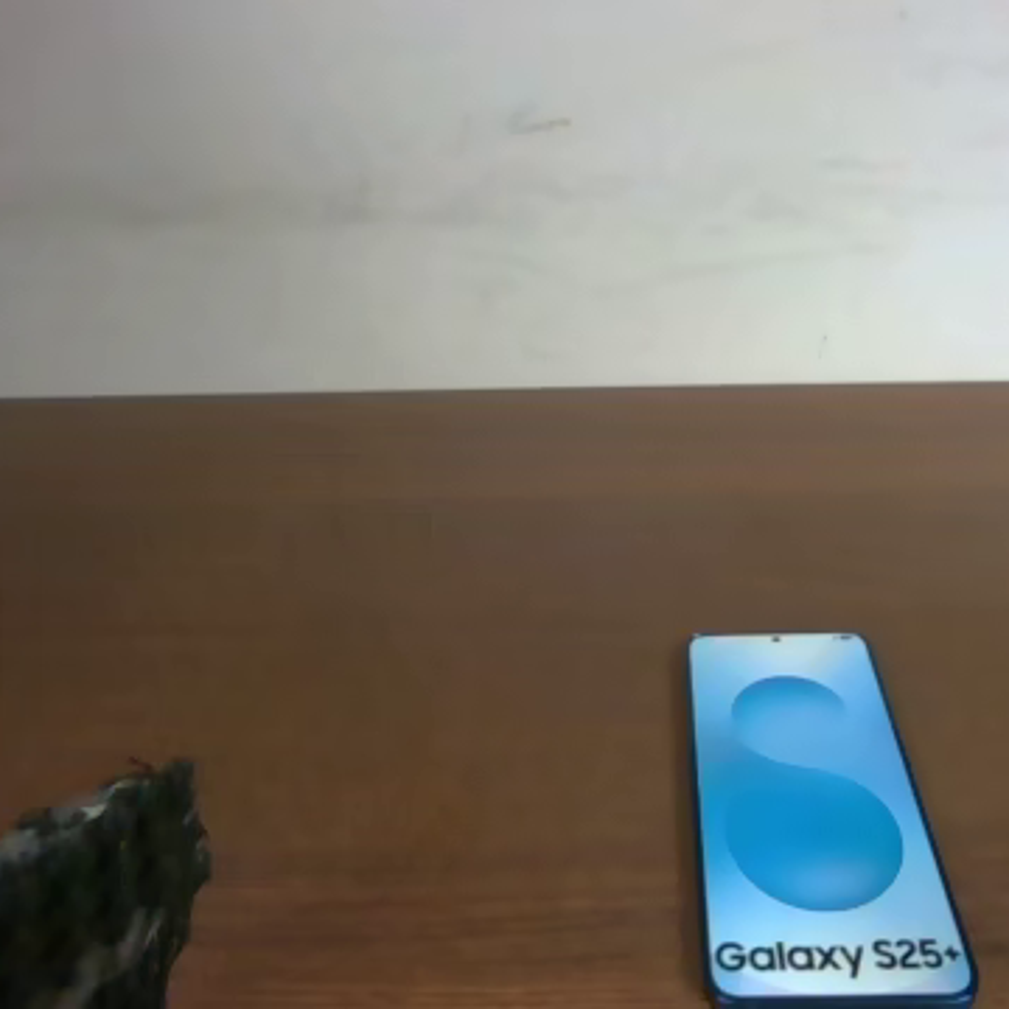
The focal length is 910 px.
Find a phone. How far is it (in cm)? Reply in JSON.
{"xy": [833, 923], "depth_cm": 26.8}
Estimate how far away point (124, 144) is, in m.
0.551
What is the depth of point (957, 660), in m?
0.380
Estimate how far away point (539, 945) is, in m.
0.271
